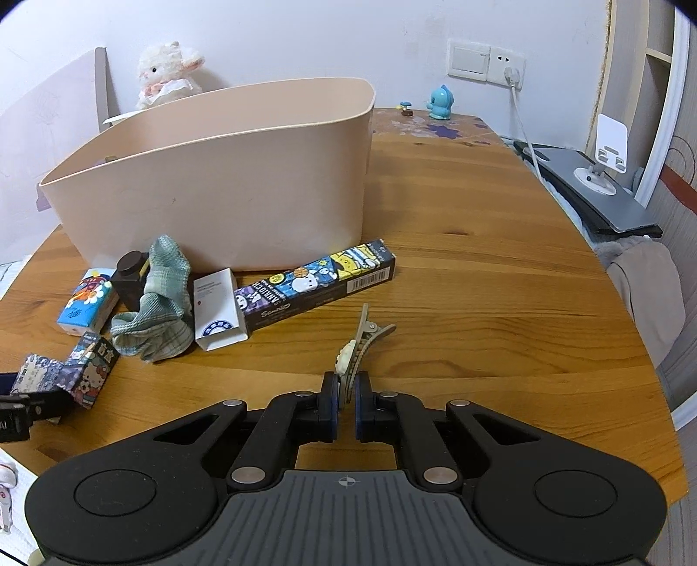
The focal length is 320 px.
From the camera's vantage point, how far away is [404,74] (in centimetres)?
53.7

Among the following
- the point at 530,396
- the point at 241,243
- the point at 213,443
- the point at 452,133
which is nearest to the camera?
the point at 213,443

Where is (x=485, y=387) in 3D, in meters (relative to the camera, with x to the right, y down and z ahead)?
(0.084, 0.049, 0.179)

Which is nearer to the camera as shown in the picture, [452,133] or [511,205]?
[511,205]

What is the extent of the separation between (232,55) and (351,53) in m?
0.25

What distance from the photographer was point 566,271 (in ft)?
0.81

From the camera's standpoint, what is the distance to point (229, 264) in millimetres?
231

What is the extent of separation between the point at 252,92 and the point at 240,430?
0.35m

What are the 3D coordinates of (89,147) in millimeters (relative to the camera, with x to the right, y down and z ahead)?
(-272, -169, 236)

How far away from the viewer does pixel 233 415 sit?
8.2 cm

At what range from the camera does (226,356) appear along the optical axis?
19.9 cm

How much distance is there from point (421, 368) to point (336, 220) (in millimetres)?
108

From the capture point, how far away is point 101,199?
0.571 ft

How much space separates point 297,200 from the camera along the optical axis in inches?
7.44

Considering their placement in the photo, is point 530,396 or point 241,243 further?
point 241,243

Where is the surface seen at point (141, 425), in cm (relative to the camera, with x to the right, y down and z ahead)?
(-12.6, 7.4, 16.4)

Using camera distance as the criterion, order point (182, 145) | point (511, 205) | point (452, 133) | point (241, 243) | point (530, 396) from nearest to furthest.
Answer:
point (182, 145), point (530, 396), point (241, 243), point (511, 205), point (452, 133)

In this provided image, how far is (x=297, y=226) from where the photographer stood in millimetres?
206

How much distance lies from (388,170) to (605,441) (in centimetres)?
35.5

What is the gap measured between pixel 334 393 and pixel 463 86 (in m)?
0.70

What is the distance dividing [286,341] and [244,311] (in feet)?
0.11

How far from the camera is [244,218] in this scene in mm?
197

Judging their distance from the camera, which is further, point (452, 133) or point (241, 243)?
point (452, 133)
